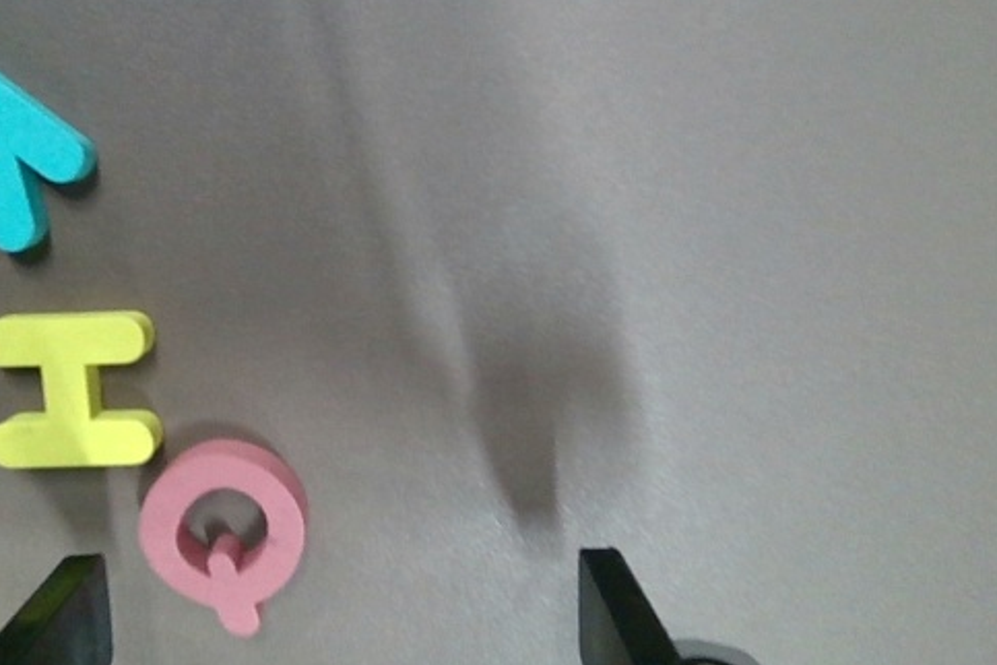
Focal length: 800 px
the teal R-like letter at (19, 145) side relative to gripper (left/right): Left.
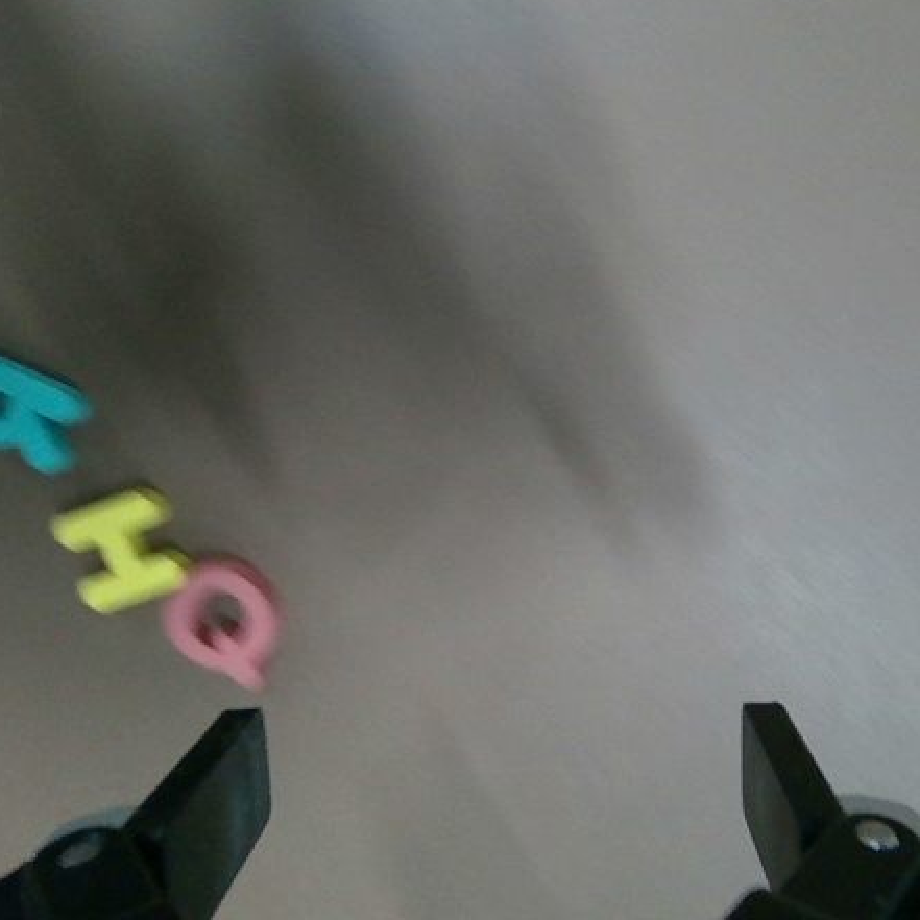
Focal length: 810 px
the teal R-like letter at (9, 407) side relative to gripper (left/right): Left.
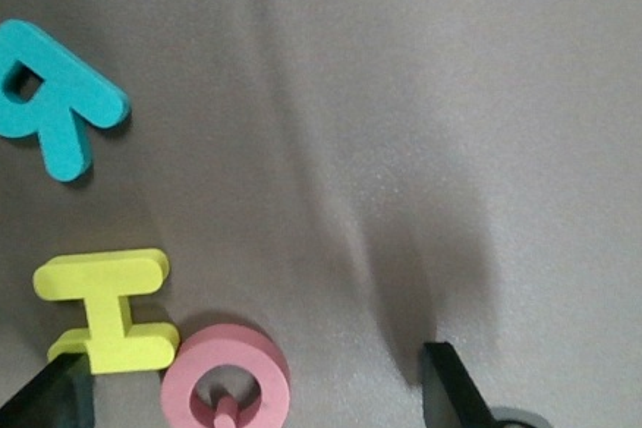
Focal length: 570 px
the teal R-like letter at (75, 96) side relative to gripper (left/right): Left.
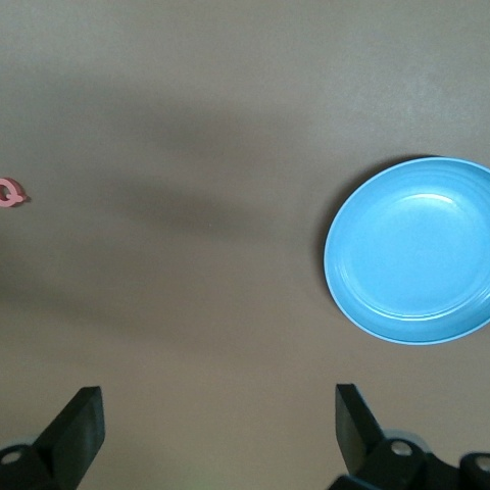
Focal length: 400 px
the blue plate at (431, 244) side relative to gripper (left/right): Right.
